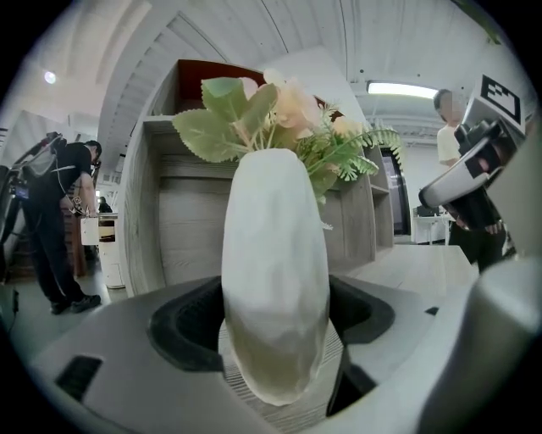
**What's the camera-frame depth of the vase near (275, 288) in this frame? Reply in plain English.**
Approximately 63 millimetres.

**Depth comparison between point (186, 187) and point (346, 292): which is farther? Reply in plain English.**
Point (186, 187) is the farther one.

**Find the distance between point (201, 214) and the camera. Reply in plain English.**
About 273 millimetres from the camera.

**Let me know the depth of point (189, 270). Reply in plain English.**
Roughly 248 millimetres.

